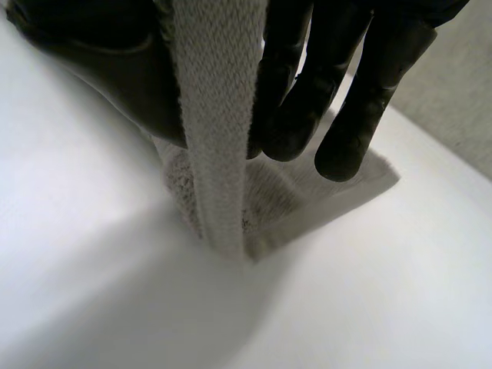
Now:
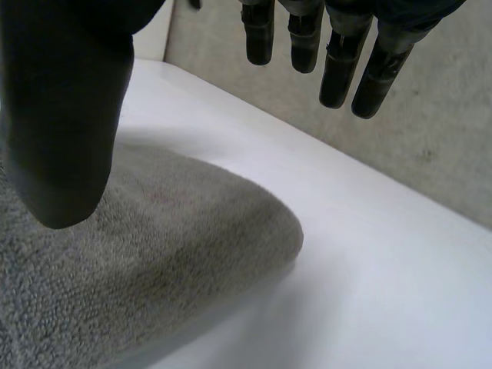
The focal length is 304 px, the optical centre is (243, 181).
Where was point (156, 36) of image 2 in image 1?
out of view
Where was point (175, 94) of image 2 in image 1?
out of view
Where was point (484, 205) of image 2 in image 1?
[436, 114]
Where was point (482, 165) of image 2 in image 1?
[444, 72]
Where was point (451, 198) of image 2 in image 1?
[408, 105]
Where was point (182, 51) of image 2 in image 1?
out of view
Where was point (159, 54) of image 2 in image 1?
out of view
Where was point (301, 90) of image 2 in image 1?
out of view
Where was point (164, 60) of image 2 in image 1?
out of view
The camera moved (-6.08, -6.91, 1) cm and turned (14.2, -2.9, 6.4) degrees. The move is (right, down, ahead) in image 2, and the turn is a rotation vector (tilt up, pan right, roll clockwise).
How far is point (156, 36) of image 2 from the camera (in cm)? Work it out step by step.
Match in image 1: out of view, so can't triangulate
Depth by eye ≈ 87.7 cm
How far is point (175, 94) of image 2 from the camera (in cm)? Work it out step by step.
Match in image 1: out of view, so can't triangulate
Depth by eye ≈ 67.7 cm
